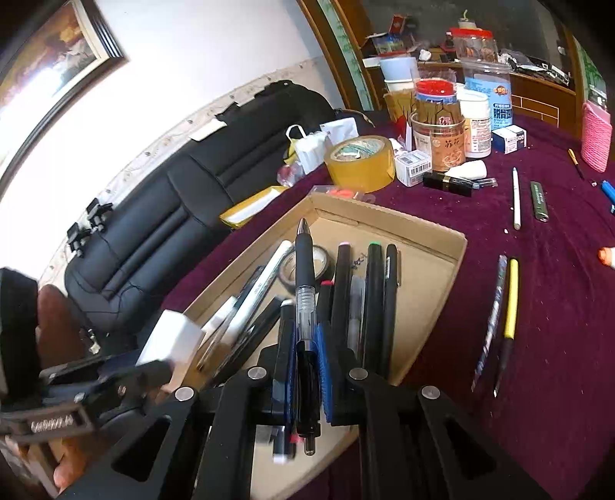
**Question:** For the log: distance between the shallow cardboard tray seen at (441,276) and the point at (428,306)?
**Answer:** 3.6 cm

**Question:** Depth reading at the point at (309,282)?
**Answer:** 13.7 cm

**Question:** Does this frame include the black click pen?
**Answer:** Yes

